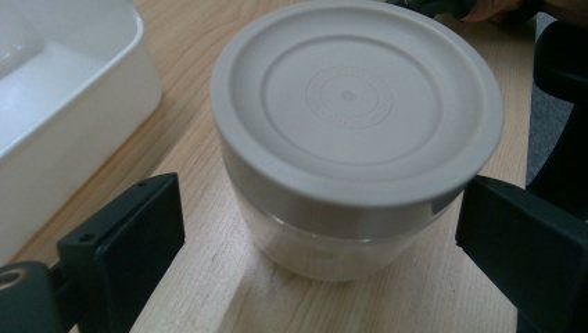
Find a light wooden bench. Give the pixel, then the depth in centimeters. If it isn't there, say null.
(210, 278), 13.8 centimeters
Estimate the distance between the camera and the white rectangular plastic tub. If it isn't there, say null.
12.6 centimeters
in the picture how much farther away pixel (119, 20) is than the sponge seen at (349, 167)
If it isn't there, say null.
null
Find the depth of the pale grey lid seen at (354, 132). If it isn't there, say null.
8.0 centimeters
